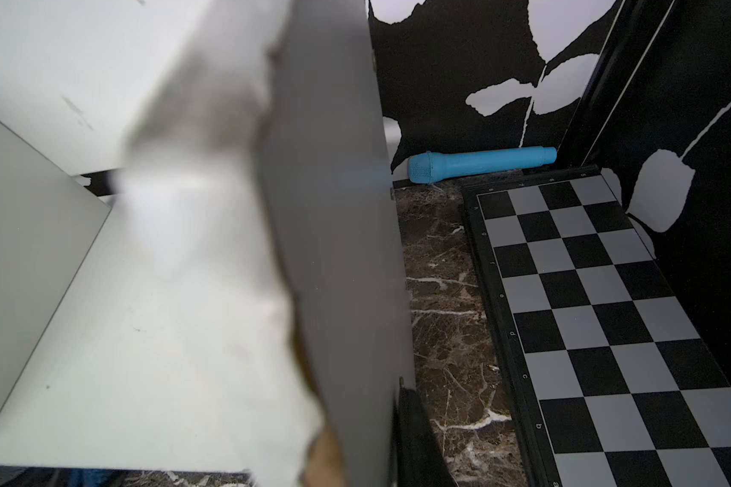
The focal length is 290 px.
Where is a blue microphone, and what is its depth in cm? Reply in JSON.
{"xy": [482, 163], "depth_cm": 46.0}
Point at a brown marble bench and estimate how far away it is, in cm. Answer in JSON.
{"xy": [446, 312], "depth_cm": 37.0}
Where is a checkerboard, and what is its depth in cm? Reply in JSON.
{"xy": [606, 306], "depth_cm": 30.1}
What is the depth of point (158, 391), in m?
0.133
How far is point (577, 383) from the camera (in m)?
0.273
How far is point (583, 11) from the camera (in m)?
0.319
